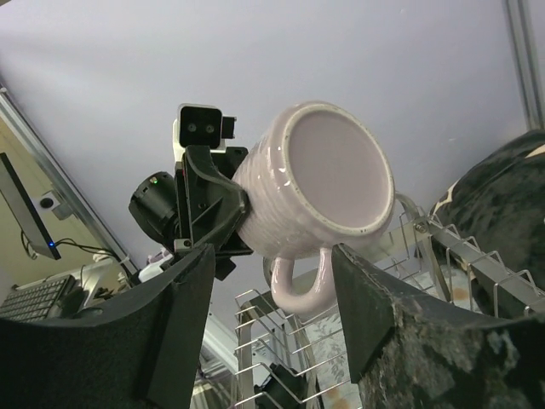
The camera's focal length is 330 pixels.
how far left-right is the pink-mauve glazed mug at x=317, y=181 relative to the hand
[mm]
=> Right: 26 millimeters.
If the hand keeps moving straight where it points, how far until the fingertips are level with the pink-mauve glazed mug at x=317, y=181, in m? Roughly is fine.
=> 0.06 meters.
